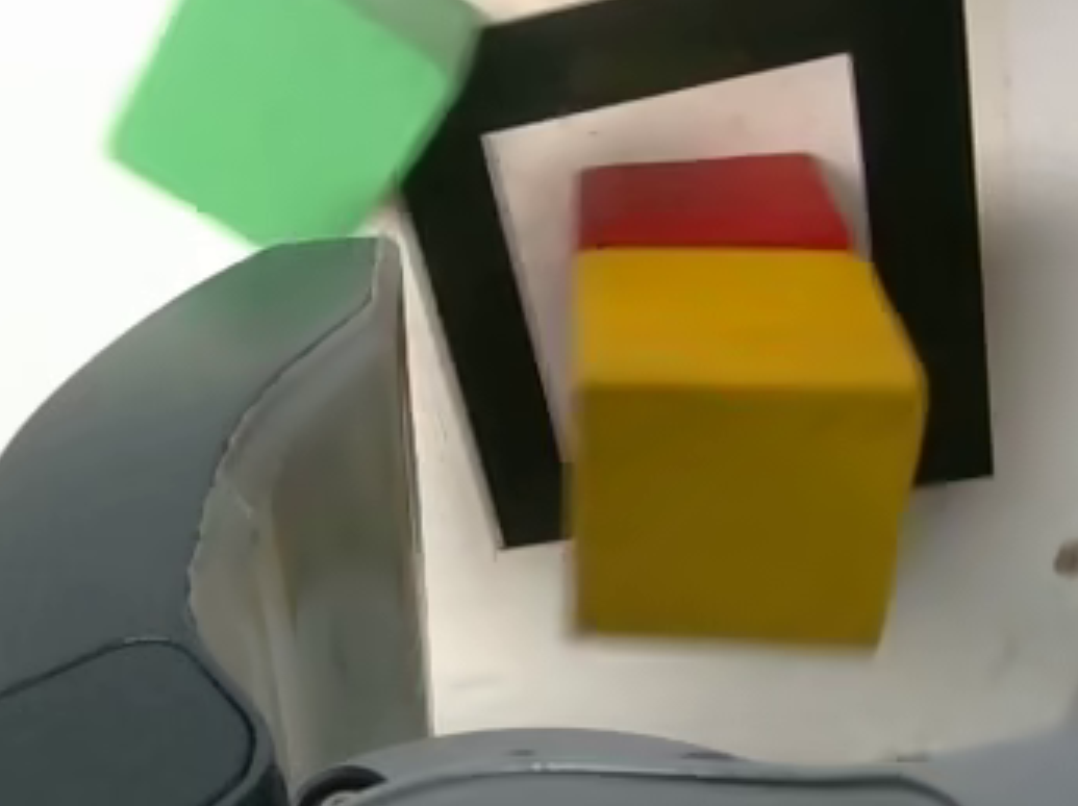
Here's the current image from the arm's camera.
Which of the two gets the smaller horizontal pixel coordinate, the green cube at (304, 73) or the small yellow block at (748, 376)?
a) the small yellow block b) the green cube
b) the green cube
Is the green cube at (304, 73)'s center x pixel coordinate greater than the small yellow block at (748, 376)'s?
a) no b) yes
a) no
